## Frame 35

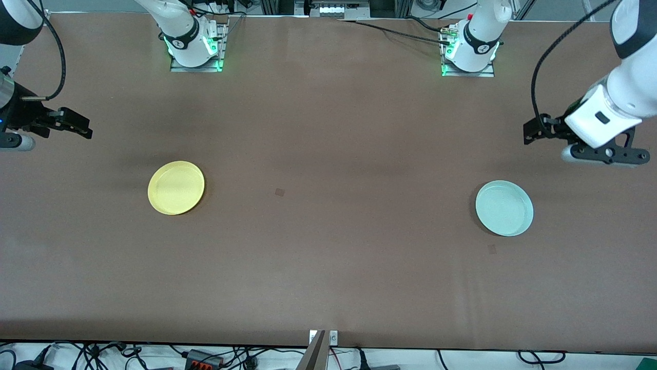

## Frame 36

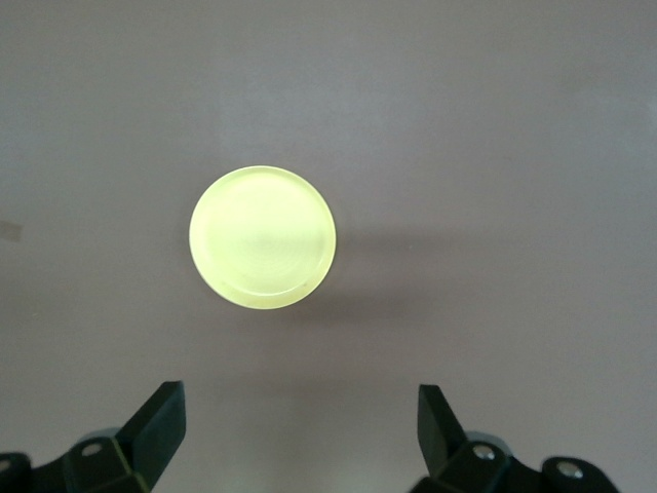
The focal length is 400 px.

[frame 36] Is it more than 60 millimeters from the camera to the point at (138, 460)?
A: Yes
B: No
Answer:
A
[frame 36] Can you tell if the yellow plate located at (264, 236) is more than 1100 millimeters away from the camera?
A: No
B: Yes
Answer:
A
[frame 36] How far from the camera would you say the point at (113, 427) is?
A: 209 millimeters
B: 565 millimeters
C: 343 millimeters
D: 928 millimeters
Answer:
B
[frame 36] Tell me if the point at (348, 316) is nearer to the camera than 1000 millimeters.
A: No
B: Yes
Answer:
B
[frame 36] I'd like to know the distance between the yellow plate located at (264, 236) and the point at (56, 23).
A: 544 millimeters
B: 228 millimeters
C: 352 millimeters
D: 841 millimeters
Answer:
C
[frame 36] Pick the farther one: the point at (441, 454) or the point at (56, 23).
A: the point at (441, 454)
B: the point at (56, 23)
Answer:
B
